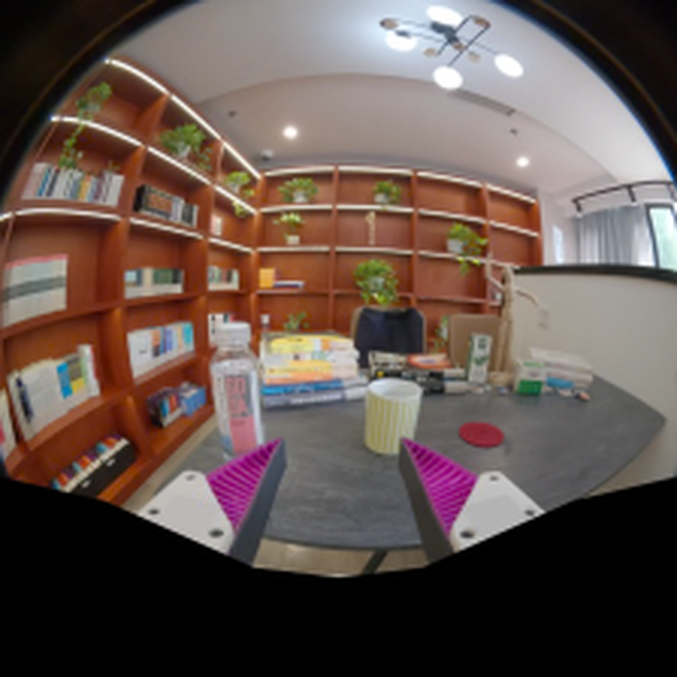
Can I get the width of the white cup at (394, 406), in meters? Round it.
0.07 m
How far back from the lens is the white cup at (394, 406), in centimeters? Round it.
34 cm
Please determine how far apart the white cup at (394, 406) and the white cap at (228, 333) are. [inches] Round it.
9 in
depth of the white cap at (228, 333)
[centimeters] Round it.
25 cm
